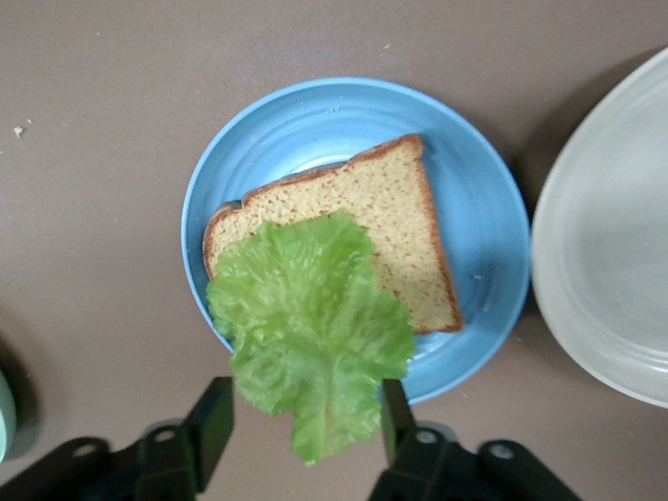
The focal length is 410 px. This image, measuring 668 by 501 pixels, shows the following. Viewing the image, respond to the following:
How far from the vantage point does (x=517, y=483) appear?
9.3 centimetres

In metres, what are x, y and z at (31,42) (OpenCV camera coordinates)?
(-0.191, -0.131, 0.251)

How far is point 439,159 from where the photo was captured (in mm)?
216

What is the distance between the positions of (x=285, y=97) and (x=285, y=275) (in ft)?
0.31

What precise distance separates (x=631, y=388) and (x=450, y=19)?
0.22 metres

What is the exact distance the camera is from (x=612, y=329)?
8.94 inches

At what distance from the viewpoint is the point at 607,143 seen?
0.19 metres

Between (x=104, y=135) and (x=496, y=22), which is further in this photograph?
(x=104, y=135)

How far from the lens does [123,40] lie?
0.783ft

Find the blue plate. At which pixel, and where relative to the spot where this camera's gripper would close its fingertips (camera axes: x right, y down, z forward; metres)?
[490, 209], offset (0.093, -0.083, 0.052)

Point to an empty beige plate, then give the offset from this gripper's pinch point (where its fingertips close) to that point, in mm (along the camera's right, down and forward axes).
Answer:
[615, 271], offset (163, -49, 56)

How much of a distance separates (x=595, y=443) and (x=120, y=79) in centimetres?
38.4

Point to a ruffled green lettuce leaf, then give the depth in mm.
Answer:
[313,334], 233 mm

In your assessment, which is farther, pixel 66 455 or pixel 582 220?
pixel 582 220

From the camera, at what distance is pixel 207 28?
226mm

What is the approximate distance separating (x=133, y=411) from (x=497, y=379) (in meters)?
0.30

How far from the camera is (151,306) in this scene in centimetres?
30.2

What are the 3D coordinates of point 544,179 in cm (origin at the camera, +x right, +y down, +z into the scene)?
(11.2, -3.9, 21.6)

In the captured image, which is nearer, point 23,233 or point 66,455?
point 66,455

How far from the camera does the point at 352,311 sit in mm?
221
